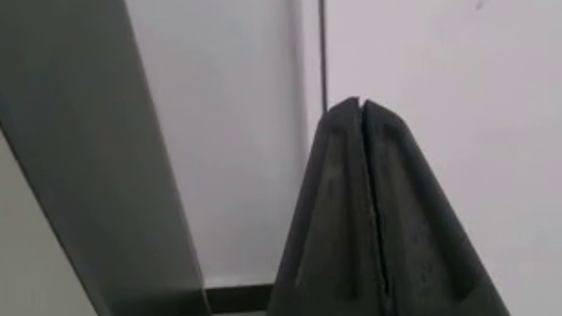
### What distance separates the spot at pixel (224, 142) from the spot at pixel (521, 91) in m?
0.428

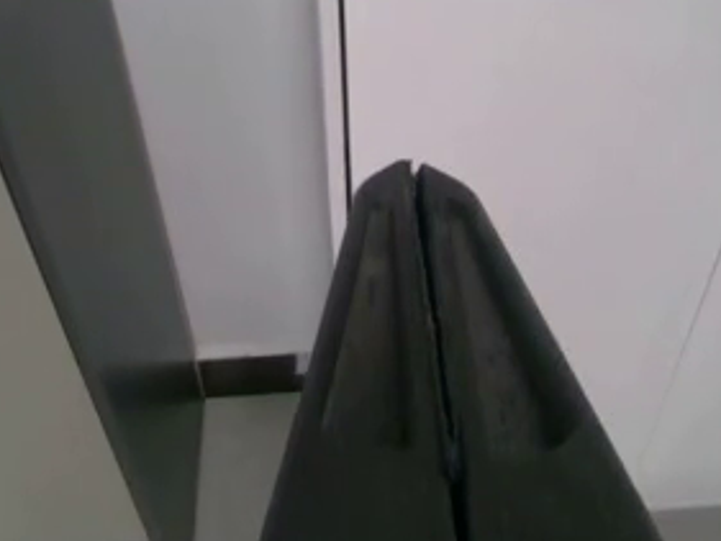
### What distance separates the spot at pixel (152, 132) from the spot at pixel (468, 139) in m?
0.390

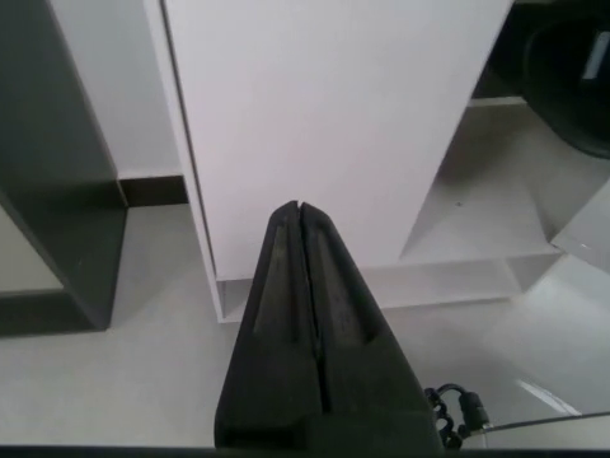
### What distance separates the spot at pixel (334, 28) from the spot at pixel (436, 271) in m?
0.472

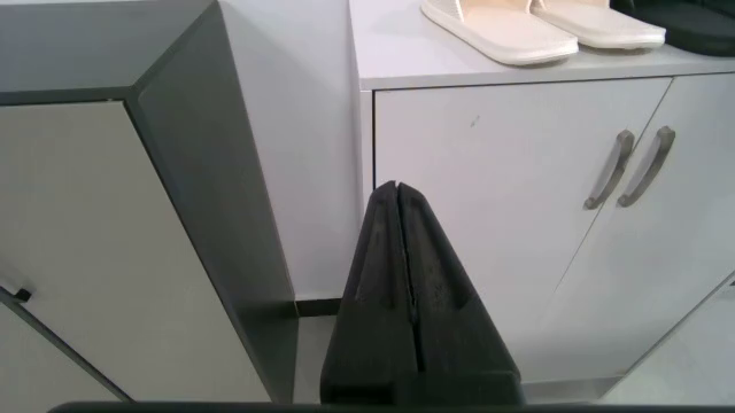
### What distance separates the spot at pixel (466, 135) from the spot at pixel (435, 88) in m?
0.053

